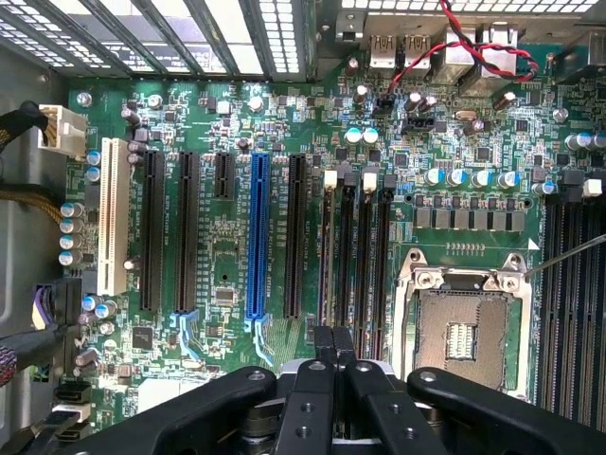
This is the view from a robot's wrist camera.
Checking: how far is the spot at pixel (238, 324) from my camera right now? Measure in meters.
Roughly 0.214 m.

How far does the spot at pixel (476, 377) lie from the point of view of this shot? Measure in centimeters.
Roughly 20.7 cm.

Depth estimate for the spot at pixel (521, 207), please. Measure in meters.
Roughly 0.207 m.

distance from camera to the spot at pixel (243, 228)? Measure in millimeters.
Roughly 213 mm.

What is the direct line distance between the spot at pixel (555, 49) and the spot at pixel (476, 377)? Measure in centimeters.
Roughly 18.3 cm.

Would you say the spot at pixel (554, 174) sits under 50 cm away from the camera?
Yep.

